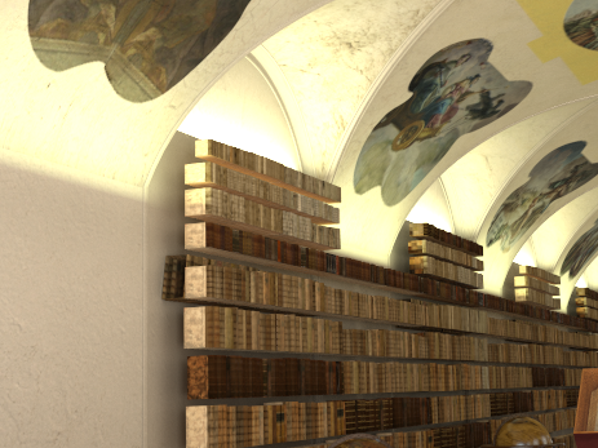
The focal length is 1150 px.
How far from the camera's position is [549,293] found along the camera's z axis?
30071mm

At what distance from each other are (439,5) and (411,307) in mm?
6006

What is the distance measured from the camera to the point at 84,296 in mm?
11842

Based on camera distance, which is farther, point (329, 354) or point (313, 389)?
point (329, 354)

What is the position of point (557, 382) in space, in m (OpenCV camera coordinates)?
(6.75, 4.17, 29.53)

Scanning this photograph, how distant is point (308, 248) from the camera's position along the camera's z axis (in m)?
15.6

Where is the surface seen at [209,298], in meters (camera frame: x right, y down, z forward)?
(-1.01, 0.86, 13.37)

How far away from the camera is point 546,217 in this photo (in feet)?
90.4

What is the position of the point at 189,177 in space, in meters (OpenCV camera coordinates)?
(-1.25, -0.54, 13.38)

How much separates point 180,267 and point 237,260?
151 cm

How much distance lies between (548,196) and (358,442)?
16293 millimetres

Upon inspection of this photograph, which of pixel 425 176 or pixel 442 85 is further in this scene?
pixel 425 176

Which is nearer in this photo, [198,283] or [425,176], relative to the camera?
[198,283]

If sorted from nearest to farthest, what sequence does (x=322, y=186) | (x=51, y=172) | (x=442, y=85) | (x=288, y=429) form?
(x=51, y=172) < (x=288, y=429) < (x=322, y=186) < (x=442, y=85)

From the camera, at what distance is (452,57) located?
663 inches

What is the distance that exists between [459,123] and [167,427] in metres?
8.37

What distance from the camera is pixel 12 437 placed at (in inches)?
421

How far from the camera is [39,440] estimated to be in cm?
1103

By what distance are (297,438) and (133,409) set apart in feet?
9.91

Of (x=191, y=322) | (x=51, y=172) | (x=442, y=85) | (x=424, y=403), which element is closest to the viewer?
(x=51, y=172)

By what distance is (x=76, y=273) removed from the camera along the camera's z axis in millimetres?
11756

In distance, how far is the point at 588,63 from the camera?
19.2m

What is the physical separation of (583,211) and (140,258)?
1970 centimetres
